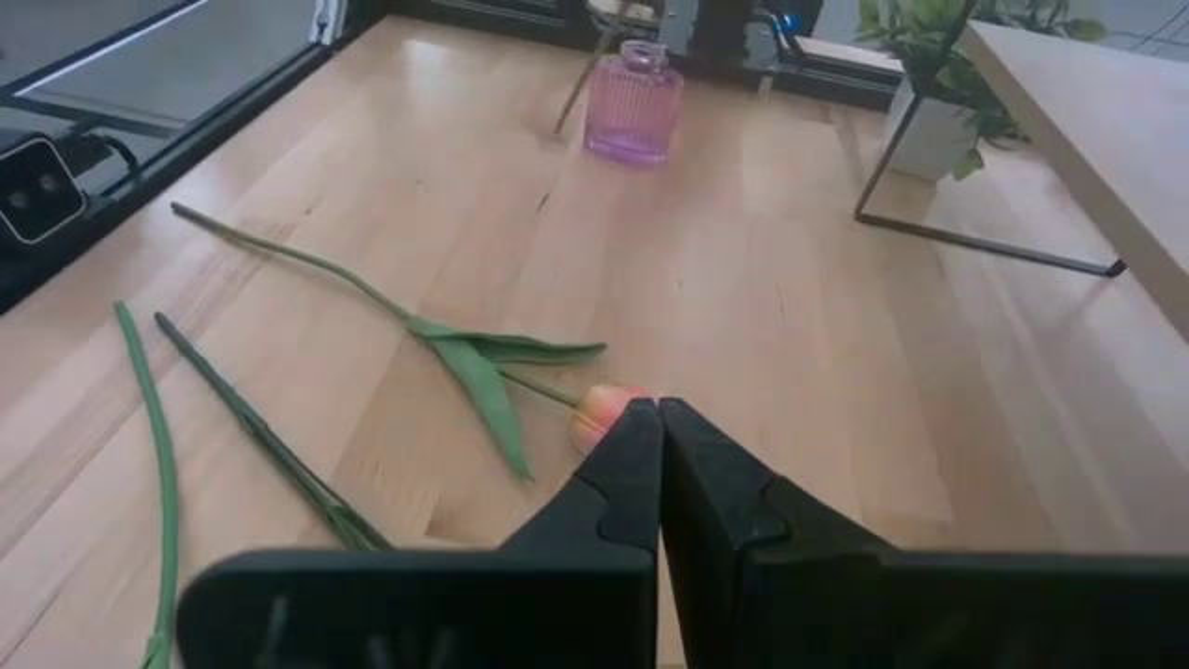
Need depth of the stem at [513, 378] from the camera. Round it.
30 centimeters
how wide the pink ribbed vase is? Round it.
7 centimeters
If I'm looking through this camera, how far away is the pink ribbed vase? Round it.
44 centimeters
